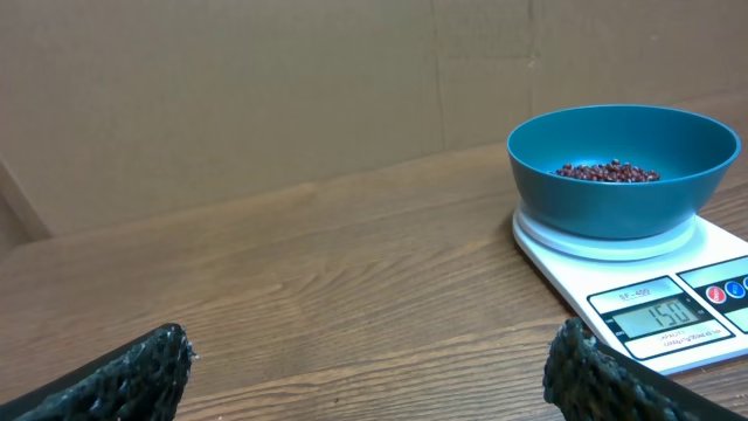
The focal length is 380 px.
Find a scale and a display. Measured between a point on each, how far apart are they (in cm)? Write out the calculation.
Scale: at (652, 288), depth ≈ 27.8 cm
Display: at (666, 315), depth ≈ 26.0 cm
Offset in the image plane ≈ 1.5 cm
Depth offset = 27.8 - 26.0 = 1.8 cm
Total distance = √(offset in the image plane² + depth offset²) = √(1.5² + 1.8²) = 2.3 cm
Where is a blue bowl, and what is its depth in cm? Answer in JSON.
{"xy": [676, 142], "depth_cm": 34.4}
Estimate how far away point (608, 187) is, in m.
0.264
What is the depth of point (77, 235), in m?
0.611
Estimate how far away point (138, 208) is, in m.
0.608
